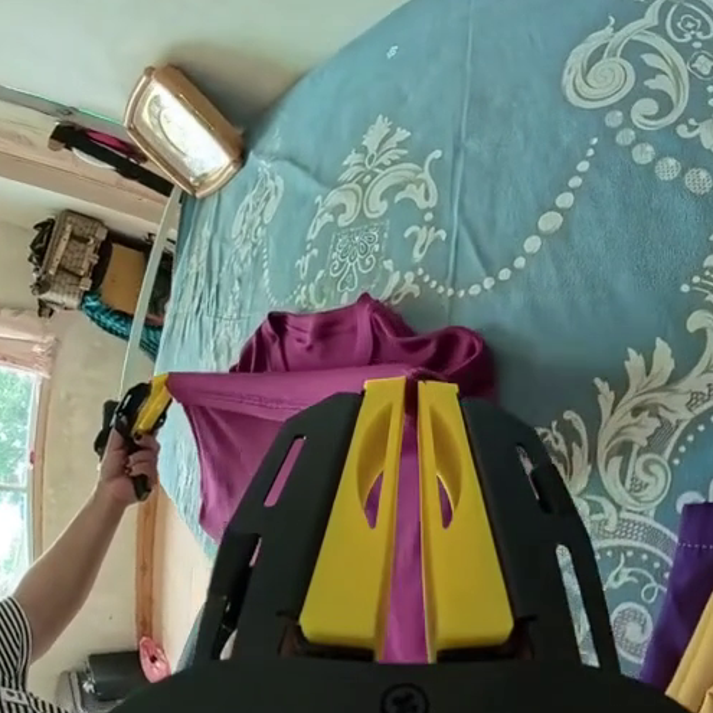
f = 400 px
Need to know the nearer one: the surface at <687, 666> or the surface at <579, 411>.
The surface at <687, 666>

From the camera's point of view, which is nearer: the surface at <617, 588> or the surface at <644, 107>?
The surface at <617, 588>

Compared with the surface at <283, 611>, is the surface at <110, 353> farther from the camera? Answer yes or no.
Yes

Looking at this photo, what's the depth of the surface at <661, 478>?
Approx. 190 millimeters

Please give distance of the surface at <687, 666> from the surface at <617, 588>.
Approx. 70 millimeters

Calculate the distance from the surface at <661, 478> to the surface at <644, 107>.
Approx. 290 millimeters

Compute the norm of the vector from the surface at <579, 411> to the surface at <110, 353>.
Approx. 3831 millimeters

